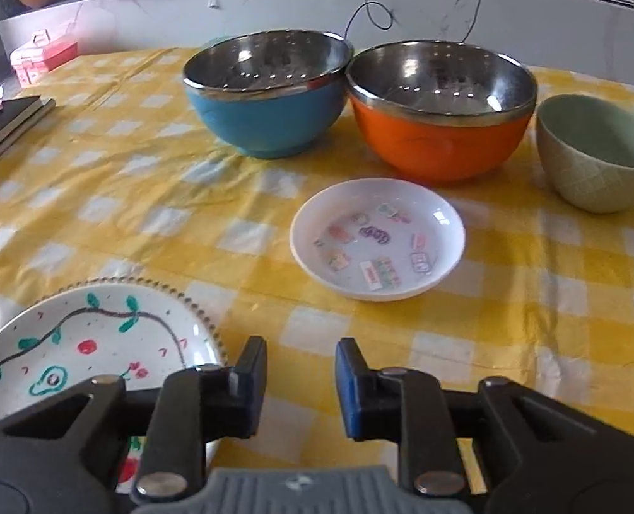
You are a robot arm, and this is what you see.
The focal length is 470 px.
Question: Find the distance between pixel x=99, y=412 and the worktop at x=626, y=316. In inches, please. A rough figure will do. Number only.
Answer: 10

